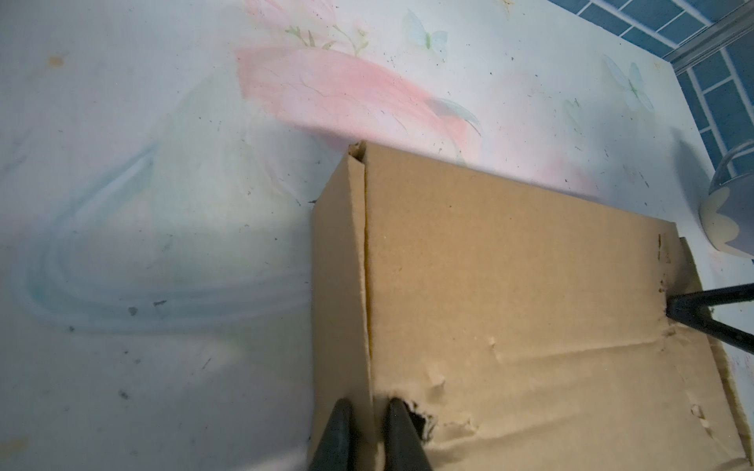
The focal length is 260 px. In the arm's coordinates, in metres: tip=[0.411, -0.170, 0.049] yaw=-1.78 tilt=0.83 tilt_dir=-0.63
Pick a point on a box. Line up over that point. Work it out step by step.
Box: at (493, 288)
Spot straight below the gripper: (364, 410)
Offset right in the picture ≈ 0.056 m
Offset up in the picture ≈ 0.041 m
Picture right, in the arm's axes = (cos(yaw), sin(yaw)) = (cos(-1.78), sin(-1.78)) = (-0.208, -0.978)
Picture up, in the arm's axes = (-sin(yaw), cos(yaw)) = (0.978, -0.208)
Move = offset right × picture right + offset up × picture up = 0.056 × (-0.208, -0.978) + 0.041 × (0.978, -0.208) = (0.028, -0.063) m
Target = tip + move = (0.411, -0.170) + (0.028, -0.063) = (0.439, -0.233) m
Length of the move = √(0.028² + (-0.063)²) = 0.069 m
Lined up before moving (within 0.02 m)? 0.069 ≥ 0.02, so no
